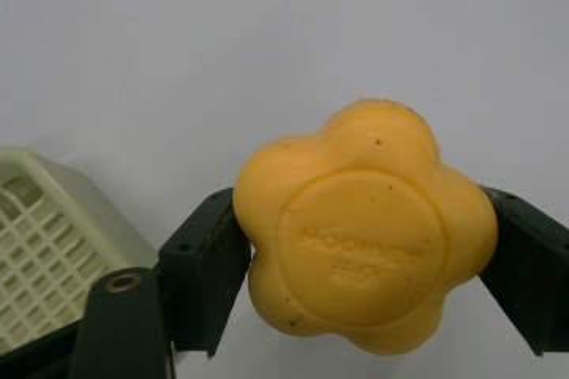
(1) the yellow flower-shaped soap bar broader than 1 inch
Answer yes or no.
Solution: Yes
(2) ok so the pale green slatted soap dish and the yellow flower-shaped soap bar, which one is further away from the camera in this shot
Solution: The pale green slatted soap dish
